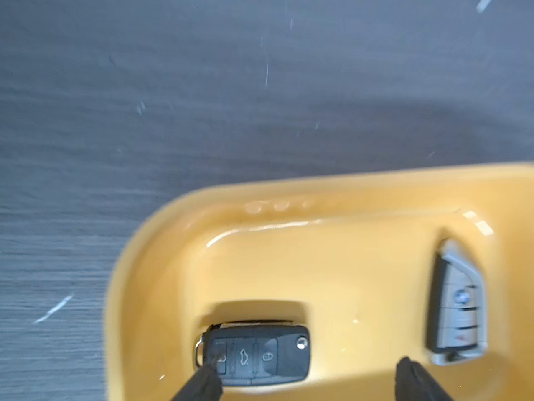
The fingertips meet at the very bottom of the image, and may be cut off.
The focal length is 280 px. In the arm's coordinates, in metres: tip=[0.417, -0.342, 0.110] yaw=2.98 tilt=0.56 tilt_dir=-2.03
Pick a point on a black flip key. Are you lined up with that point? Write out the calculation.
Black flip key: pixel (257, 352)
Where the gripper would land: (281, 320)
Offset right in the image ~ -0.015 m
Offset up in the image ~ -0.015 m
Image right, in the arm's axes = (cos(yaw), sin(yaw)) = (cos(2.98), sin(2.98)) = (-0.987, 0.161)
Image up, in the arm's axes = (-sin(yaw), cos(yaw)) = (-0.161, -0.987)
Move = offset right * image right + offset up * image up = -0.015 * (-0.987, 0.161) + (-0.015) * (-0.161, -0.987) = (0.017, 0.012) m
New position = tip + move = (0.417, -0.342) + (0.017, 0.012) = (0.434, -0.330) m
Length of the move = sqrt(0.017**2 + 0.012**2) = 0.021 m
Lined up (within 0.02 m)? 0.021 >= 0.02, so no
